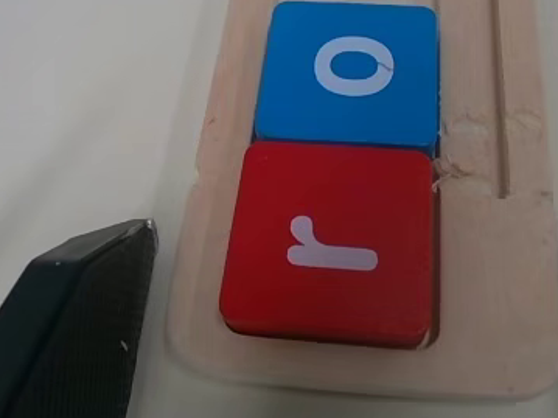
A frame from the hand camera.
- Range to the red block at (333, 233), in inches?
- The red block at (333, 233) sits about 3 in away.
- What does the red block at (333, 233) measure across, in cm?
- Best guess: 3 cm.
